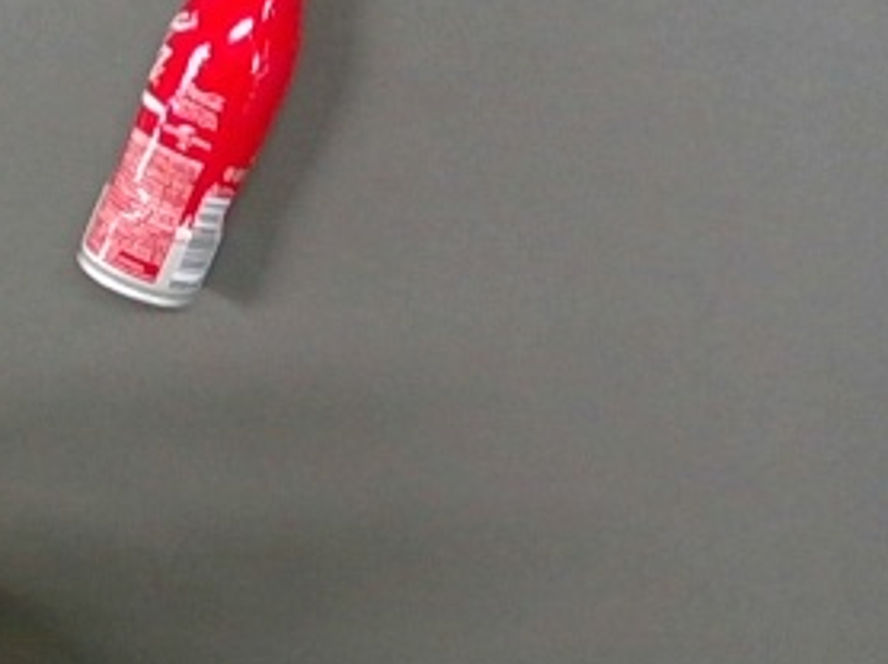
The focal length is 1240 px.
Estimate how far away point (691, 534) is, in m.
0.56
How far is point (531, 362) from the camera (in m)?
0.55
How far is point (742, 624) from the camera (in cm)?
57.0
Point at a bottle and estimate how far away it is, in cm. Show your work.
Location: (231, 46)
Opposite edges: (157, 55), (277, 106)
Span in the image = sqrt((277 - 157)^2 + (106 - 55)^2) = 130 px
Actual span: about 5.1 cm
Depth = focal length * actual span / span in the image = 1240 * 5.1 / 130 = 48.6 cm
